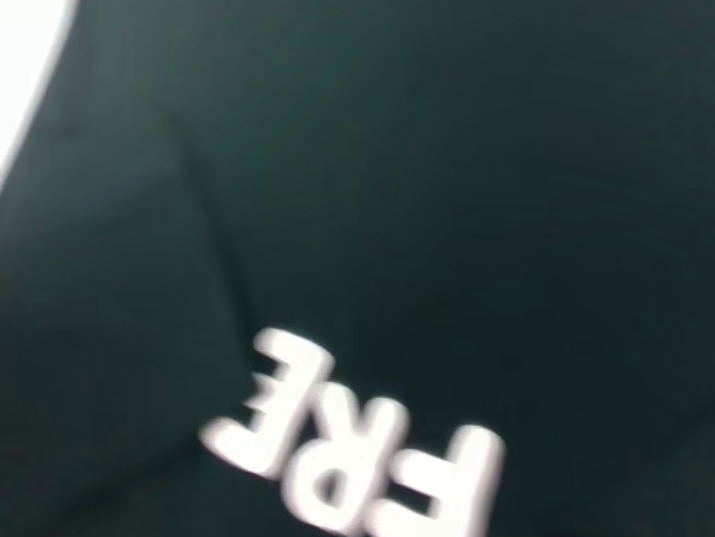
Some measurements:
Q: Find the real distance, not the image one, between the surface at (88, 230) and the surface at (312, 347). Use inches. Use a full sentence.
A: The distance separating the surface at (88, 230) and the surface at (312, 347) is roughly 5.7 in.
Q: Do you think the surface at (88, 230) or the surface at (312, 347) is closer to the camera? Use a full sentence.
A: Between the surface at (88, 230) and the surface at (312, 347), the one that comes first in depth is the surface at (312, 347).
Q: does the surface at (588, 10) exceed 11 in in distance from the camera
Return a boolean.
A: True
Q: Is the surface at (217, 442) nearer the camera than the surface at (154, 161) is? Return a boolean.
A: True
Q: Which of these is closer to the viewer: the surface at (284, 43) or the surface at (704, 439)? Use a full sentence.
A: Weighing the surface at (284, 43) against the surface at (704, 439) for camera distance, the nearer is the surface at (704, 439).
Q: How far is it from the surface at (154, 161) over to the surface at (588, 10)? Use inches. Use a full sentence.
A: From the surface at (154, 161) to the surface at (588, 10) it is 8.5 in.
